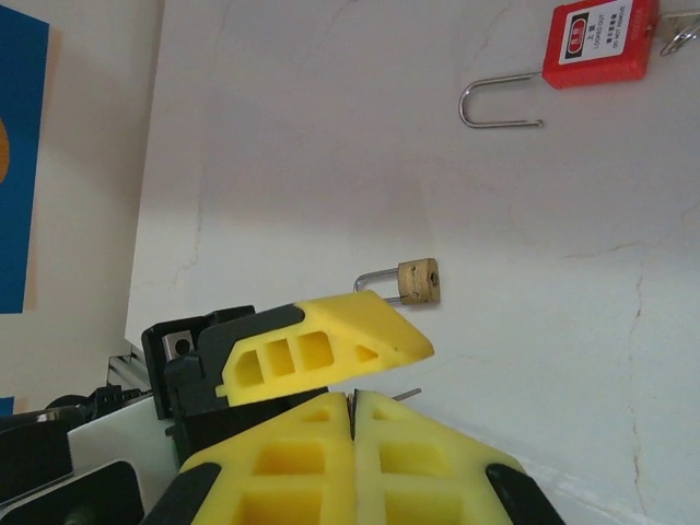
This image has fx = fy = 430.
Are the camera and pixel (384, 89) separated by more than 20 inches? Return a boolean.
False
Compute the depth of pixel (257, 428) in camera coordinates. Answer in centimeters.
Looks like 7 centimeters.
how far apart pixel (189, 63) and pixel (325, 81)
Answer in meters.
About 0.29 meters, straight-line.
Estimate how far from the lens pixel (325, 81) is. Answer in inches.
15 inches, roughly.
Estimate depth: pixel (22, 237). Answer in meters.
It's about 0.60 meters away.
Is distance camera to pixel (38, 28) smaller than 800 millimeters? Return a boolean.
True
